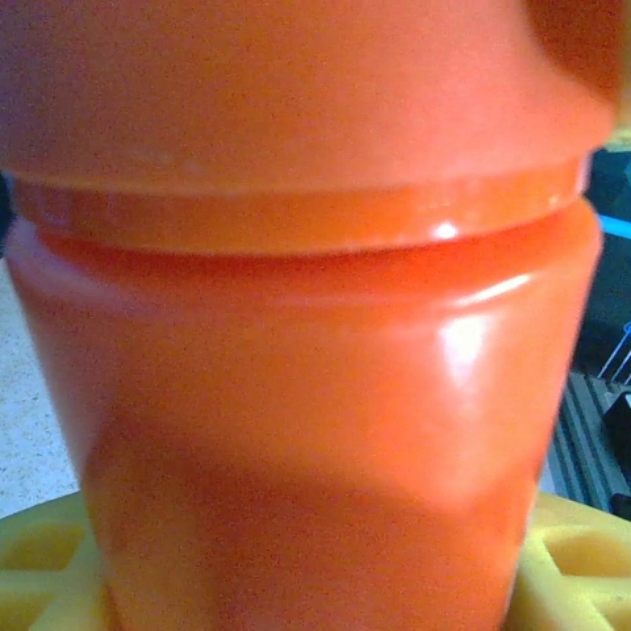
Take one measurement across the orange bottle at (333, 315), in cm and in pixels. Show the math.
True size ≈ 5.3 cm
Endpoints: (26, 315), (579, 315)
Size in the image = 579 − 26 = 553 px
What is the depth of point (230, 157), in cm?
3.9
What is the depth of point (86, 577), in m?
0.060
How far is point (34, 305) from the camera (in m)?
0.048
